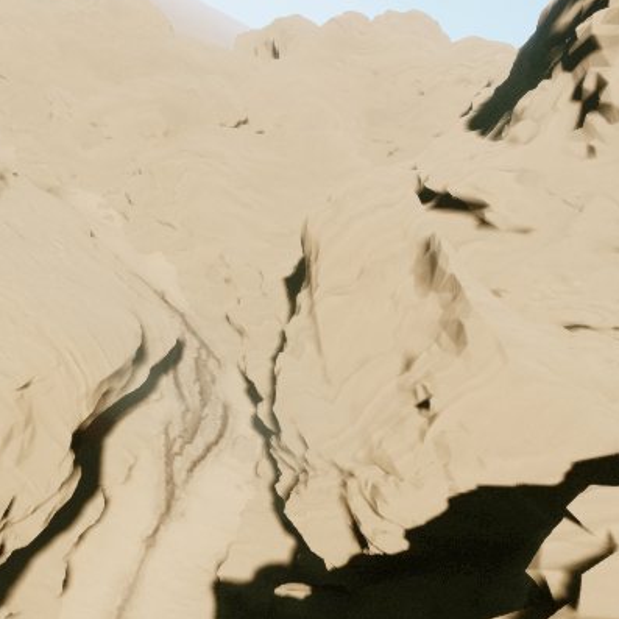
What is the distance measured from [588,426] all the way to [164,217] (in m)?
35.1

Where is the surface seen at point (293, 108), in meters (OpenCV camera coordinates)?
(-1.71, -20.01, 50.36)

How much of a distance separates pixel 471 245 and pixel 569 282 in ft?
14.2

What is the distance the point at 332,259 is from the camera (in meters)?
25.0

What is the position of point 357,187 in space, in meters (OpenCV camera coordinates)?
(2.45, -6.36, 26.63)

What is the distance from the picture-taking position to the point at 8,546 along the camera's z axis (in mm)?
17416

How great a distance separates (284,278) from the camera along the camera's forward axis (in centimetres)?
3714

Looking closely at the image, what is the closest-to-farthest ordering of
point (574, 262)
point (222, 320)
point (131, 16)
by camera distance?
point (574, 262) < point (222, 320) < point (131, 16)

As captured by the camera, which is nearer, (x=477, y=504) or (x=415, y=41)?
(x=477, y=504)

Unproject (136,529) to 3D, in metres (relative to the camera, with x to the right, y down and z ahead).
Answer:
(-9.31, 11.78, 25.78)

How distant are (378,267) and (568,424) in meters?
9.99

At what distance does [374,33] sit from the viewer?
5673 centimetres

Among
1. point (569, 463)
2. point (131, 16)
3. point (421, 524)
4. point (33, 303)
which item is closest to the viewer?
point (569, 463)

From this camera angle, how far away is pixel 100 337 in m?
22.5

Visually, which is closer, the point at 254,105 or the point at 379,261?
the point at 379,261

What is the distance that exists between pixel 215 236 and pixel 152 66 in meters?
21.6

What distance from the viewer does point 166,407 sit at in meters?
30.8

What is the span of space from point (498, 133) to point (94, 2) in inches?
1956

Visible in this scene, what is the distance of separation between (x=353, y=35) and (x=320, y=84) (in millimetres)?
9669

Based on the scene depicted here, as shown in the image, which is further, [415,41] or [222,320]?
[415,41]

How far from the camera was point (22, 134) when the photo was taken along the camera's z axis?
47.1 m

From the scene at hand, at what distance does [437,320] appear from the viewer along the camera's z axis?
20865mm

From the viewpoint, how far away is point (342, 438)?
22.8 m
